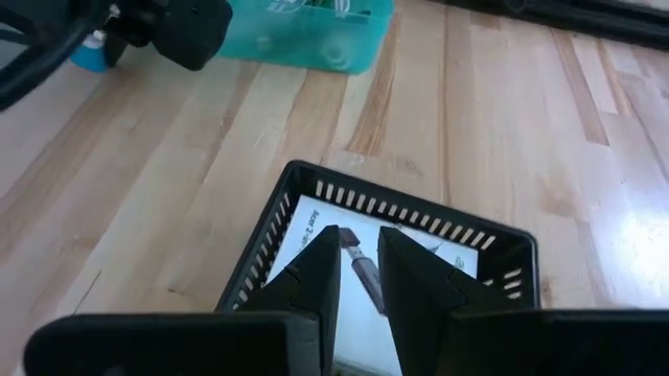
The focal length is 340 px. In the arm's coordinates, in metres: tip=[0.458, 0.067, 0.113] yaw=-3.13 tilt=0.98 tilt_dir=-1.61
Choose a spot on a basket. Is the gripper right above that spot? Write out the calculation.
Basket: at (397, 209)
Going straight down, the gripper lands at: (336, 330)
Error right in the picture ≈ 0.035 m
Error up in the picture ≈ 0.062 m
Picture right, in the arm's axes = (cos(yaw), sin(yaw)) = (cos(-3.13), sin(-3.13)) = (-1.000, -0.012)
Picture up, in the arm's axes = (-sin(yaw), cos(yaw)) = (0.012, -1.000)
Move = error right * picture right + error up * picture up = 0.035 * (-1.000, -0.012) + 0.062 * (0.012, -1.000) = (-0.034, -0.062) m
Goal = tip + move = (0.458, 0.067) + (-0.034, -0.062) = (0.424, 0.005) m
Length of the move = sqrt((-0.034)^2 + (-0.062)^2) = 0.071 m
Lined up (within 0.02 m)? 0.071 >= 0.02, so no
